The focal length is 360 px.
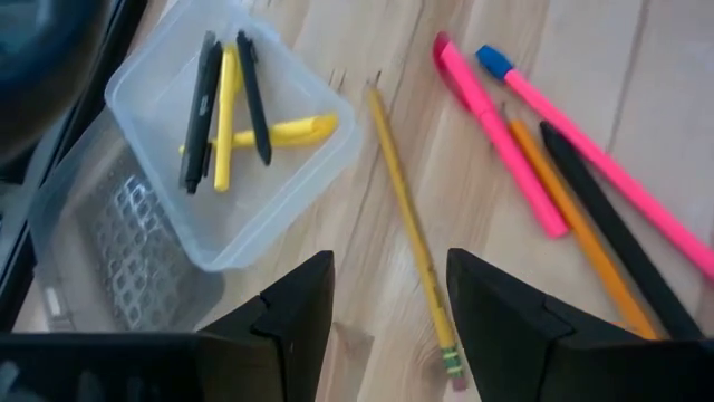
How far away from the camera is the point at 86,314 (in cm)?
28.7

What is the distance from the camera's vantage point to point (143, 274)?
28.7 centimetres

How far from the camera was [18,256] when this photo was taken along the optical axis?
13.61 inches

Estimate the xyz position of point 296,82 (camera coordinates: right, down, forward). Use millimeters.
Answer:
(-47, -91, 269)

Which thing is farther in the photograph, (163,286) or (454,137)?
(163,286)

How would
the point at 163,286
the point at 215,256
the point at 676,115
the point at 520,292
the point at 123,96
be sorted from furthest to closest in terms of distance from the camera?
1. the point at 123,96
2. the point at 163,286
3. the point at 215,256
4. the point at 676,115
5. the point at 520,292

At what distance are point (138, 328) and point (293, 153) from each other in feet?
0.59

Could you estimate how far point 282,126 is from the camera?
0.25 m

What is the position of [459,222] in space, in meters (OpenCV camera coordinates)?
(0.055, 0.010, 0.199)

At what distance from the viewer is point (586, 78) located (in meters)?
0.19

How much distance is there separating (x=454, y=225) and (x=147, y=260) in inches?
9.54

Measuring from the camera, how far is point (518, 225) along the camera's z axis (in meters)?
0.19

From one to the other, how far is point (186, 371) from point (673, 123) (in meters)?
0.22

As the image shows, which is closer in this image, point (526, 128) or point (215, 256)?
point (526, 128)

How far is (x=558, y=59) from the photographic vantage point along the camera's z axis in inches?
7.77

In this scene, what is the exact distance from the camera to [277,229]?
0.748 ft

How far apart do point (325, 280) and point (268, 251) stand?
167mm

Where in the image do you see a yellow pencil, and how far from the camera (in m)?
[411,223], 0.205 m
